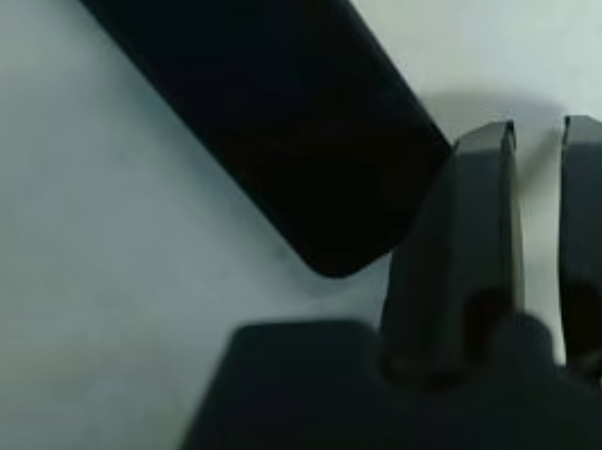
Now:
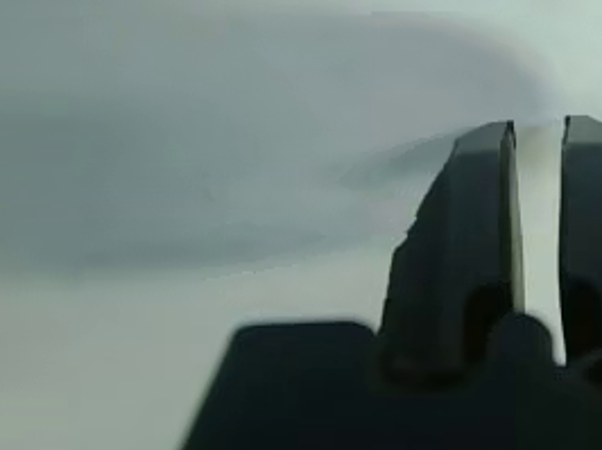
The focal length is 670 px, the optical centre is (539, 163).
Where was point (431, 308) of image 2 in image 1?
on the gripper
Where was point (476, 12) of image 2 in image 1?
[68, 321]
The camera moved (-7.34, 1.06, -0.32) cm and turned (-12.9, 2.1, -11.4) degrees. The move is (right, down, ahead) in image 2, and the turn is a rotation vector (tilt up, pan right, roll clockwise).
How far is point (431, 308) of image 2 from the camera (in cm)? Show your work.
Match in image 1: it moves with the camera, so can't triangulate
Depth ~ 7.4 cm
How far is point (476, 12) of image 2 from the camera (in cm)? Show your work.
Match in image 1: (68, 321)
Lens distortion: small
Without the rotation = (68, 321) rotated by (12.9, -2.1, 11.4) degrees = (29, 71)
Disparity in x = 29 - 476 = -447 px
Pixels from centre = 29 - 539 = -510 px
Depth = (focal length * move right - pixels from centre * move ahead) / disparity = (670 * (-7.34) - (-510) * (-0.32)) / (-447) = (-4917.8 - 163.2) / (-447) = -5081 / (-447) = 11.4 cm
